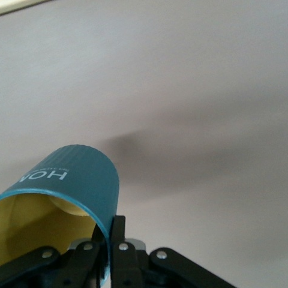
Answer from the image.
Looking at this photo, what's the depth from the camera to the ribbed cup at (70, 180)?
~5.1 inches

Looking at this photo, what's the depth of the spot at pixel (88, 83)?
~11.9 inches

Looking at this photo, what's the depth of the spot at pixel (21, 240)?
~6.5 inches

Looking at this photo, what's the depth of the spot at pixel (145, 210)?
~14.0 inches

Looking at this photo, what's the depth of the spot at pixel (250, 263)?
~15.1 inches

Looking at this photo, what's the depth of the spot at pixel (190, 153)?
~13.0 inches

